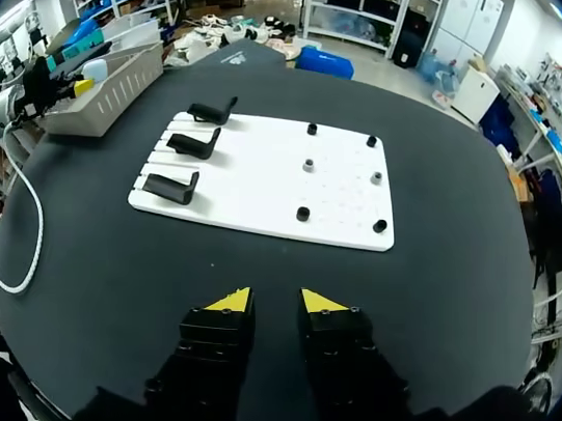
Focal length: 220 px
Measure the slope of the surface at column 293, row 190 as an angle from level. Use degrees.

1

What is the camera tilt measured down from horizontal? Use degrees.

63

